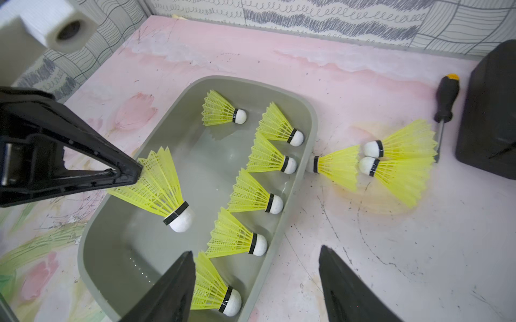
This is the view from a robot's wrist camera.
Please estimate the fingertips' distance from the screwdriver @ (447,98). (Unit: metres) Round it. My estimate: 0.39 meters.
